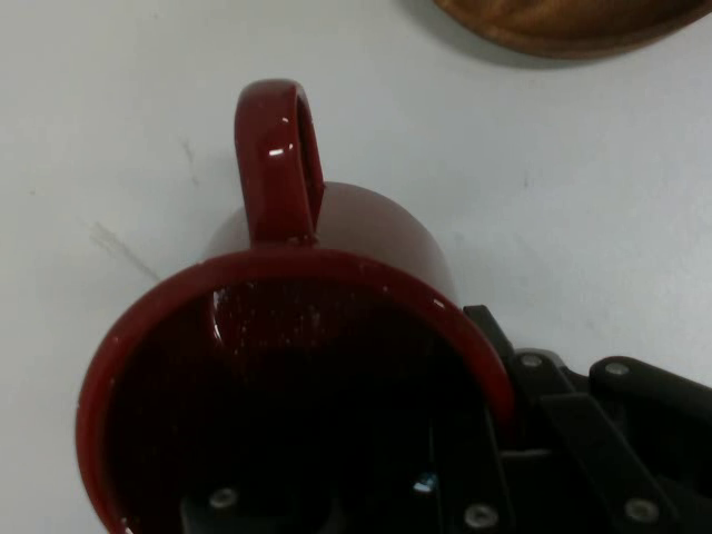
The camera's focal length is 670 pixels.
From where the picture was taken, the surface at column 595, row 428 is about 0.11 meters away.
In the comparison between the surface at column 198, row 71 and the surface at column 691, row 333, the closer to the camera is the surface at column 691, row 333.
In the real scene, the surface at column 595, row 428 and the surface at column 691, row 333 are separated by 0.14 meters, point to point.
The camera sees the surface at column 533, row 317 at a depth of 0.24 meters.
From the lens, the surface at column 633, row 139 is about 0.24 meters away.
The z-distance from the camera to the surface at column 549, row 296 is 0.24 meters.
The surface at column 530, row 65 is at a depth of 0.24 meters.
